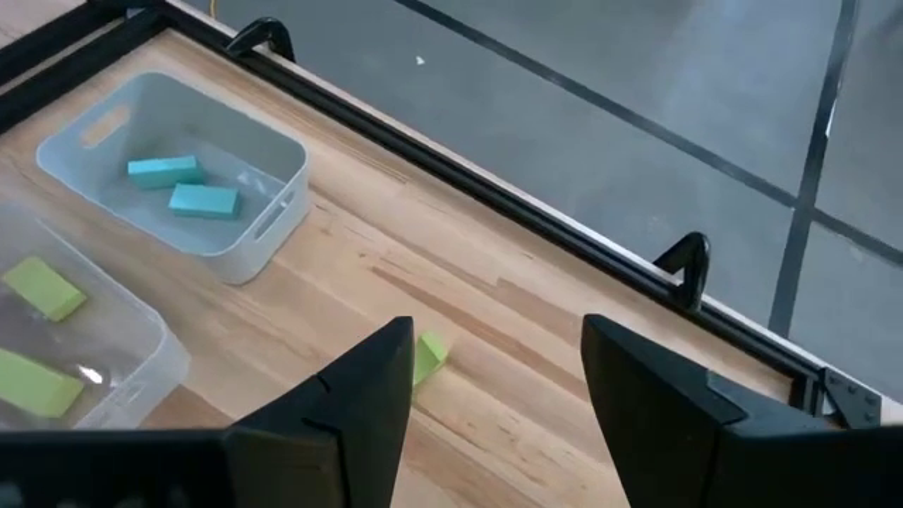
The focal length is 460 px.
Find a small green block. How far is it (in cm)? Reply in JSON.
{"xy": [431, 353], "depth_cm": 41.5}
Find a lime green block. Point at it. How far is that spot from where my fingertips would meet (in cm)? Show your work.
Where the fingertips would meet: at (505, 333), depth ≈ 10.9 cm
Lime green block: at (33, 280), depth ≈ 39.4 cm
Forward = object depth - fingertip depth = 39.4 - 10.9 = 28.5 cm
Right of the fingertips ≈ -38.2 cm
Down from the fingertips ≈ 0.3 cm
Total distance = sqrt(forward^2 + right^2 + down^2) = sqrt(28.5^2 + (-38.2)^2 + 0.3^2) = 47.7 cm
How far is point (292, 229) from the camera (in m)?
0.468
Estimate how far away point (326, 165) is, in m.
0.519
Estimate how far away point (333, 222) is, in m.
0.489
